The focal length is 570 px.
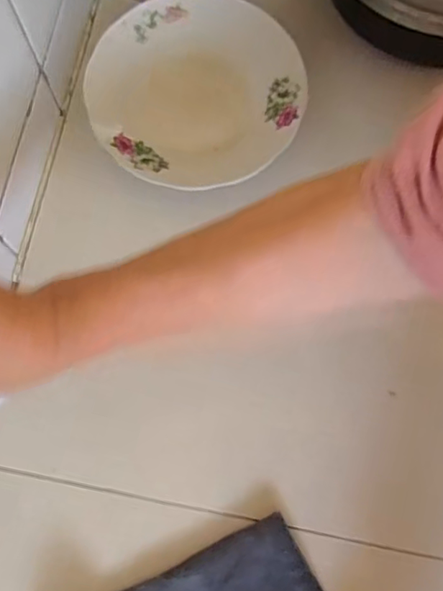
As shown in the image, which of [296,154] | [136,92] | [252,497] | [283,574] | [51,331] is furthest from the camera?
[296,154]

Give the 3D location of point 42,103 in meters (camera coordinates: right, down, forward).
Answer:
(-0.162, -0.171, 0.542)

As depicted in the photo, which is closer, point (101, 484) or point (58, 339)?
point (58, 339)

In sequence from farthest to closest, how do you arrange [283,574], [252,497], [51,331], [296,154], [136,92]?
[296,154], [136,92], [252,497], [283,574], [51,331]

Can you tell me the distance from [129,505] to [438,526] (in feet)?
0.86

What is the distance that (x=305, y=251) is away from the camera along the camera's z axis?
32.3cm

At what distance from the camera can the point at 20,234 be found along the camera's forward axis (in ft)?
1.72

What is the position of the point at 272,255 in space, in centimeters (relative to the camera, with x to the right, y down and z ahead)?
(2.8, -2.1, 32.4)

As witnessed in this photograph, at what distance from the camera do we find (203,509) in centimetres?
46.0

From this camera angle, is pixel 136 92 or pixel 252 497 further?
pixel 136 92

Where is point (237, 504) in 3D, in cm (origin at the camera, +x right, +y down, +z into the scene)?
(1.4, 17.7, 46.2)

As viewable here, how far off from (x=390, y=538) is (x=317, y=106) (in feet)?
1.52

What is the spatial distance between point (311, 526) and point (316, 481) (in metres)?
0.04

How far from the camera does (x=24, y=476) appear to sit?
474 millimetres

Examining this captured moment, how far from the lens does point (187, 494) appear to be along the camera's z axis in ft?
1.53

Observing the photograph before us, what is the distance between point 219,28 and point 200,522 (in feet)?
1.50

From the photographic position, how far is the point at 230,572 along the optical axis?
0.42m

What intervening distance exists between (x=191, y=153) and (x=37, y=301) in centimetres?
28.8

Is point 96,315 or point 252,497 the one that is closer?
point 96,315

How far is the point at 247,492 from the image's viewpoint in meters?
0.47

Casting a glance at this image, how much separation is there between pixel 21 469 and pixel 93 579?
0.11 m

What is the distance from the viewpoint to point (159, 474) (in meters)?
0.48

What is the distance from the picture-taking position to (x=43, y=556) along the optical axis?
46.5 cm
